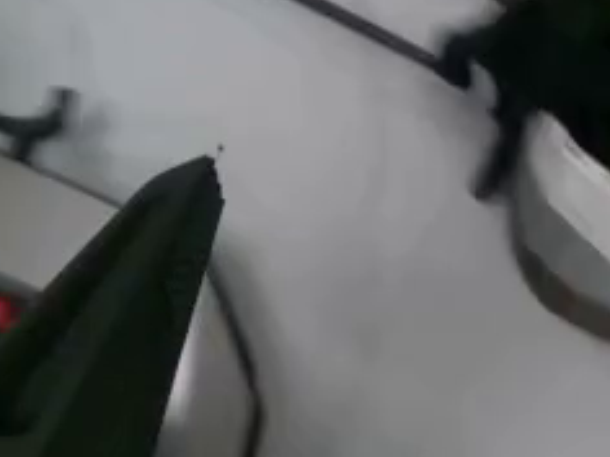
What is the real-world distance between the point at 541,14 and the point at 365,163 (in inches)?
19.90

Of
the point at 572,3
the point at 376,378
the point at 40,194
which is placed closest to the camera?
the point at 572,3

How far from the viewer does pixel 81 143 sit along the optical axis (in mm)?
1034

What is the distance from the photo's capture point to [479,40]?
65.4 centimetres

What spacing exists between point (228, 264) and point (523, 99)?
0.499 m

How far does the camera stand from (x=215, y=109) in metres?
1.059

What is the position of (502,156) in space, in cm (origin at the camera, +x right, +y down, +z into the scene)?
(25.2, -9.4, 104.6)

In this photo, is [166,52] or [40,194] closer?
[40,194]

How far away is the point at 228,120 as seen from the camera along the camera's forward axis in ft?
3.466

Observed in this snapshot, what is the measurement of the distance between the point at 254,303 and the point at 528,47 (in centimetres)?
52.8

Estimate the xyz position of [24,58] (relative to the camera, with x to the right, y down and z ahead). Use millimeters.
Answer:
(-323, -202, 1049)

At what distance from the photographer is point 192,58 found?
3.509 ft

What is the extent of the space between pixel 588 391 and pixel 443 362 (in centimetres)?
19.2

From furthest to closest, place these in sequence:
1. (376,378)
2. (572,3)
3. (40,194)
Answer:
(376,378)
(40,194)
(572,3)

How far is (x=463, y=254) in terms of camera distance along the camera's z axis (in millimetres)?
1045

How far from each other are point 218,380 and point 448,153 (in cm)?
47.3

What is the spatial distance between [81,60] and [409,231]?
0.443m

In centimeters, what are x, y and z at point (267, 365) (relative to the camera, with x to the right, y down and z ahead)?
(-4.0, 15.7, 99.9)

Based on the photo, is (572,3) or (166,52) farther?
(166,52)

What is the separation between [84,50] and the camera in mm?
1058

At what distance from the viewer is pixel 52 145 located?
40.37 inches

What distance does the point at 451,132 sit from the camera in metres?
1.077

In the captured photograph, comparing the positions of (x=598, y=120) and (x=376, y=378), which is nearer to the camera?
(x=598, y=120)
